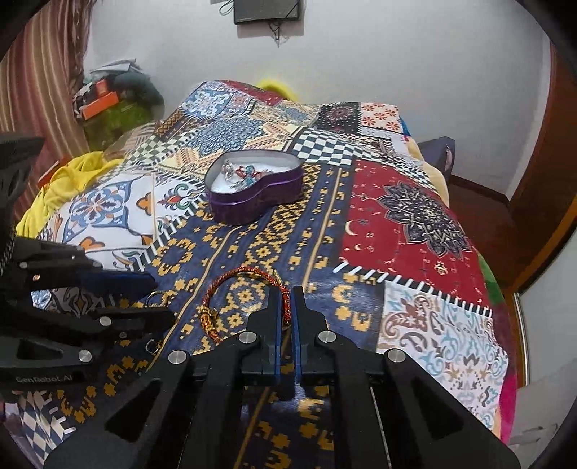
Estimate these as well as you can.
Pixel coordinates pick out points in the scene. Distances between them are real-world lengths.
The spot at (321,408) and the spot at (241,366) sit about 6 cm from each other.
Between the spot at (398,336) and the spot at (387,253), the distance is 7 cm.
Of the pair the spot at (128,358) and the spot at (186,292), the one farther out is the spot at (186,292).
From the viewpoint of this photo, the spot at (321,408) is 9 cm away.
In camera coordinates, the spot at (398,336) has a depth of 11 cm.
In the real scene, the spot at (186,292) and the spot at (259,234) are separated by 7 cm, point to point.
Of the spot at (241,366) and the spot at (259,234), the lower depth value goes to the spot at (241,366).
